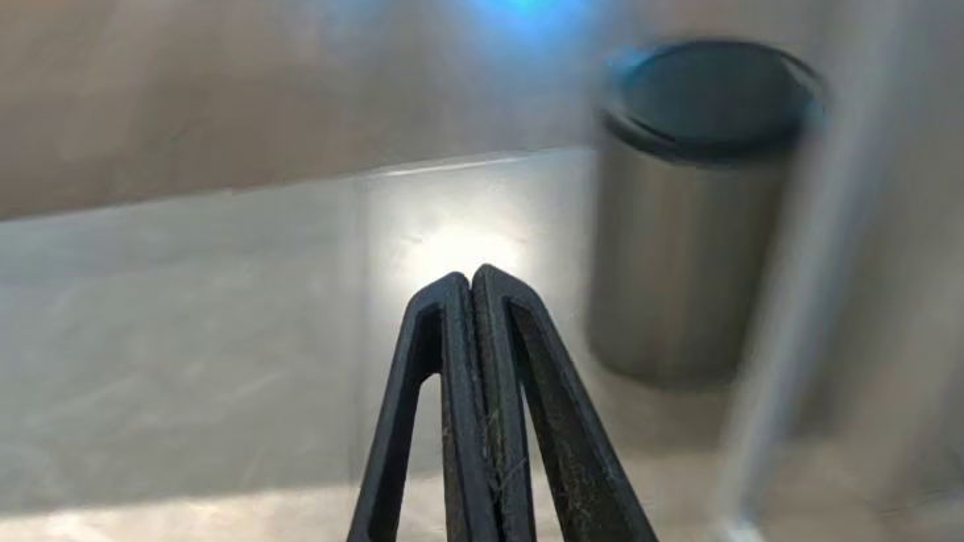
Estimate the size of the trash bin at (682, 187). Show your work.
True span ≈ 35.5 cm
Edge pixels: (625, 374), (729, 40)
Apparent span = sqrt((729 - 625)^2 + (374 - 40)^2) = 350 px
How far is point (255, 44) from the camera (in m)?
1.509
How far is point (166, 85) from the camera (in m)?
1.453
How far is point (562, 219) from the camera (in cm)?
111.7
